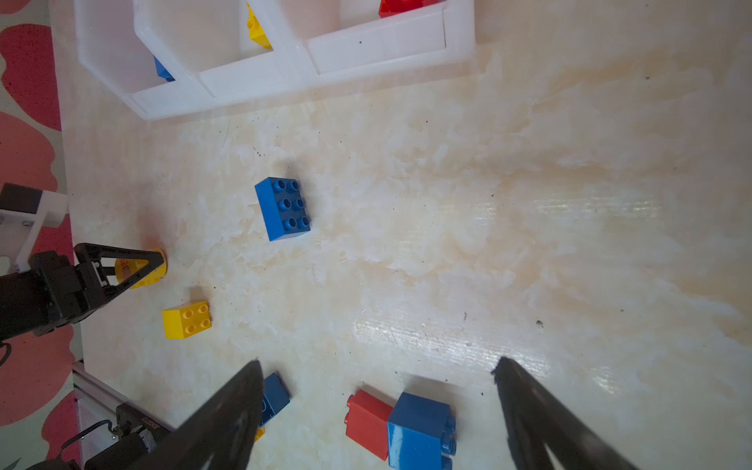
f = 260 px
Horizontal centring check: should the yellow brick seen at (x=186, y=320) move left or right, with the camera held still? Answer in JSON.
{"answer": "right"}

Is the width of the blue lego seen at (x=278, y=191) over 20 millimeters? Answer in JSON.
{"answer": true}

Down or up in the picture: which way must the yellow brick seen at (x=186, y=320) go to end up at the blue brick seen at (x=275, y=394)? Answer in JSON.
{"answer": "down"}

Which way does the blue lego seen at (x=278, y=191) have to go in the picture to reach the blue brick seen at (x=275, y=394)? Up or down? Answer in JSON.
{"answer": "down"}

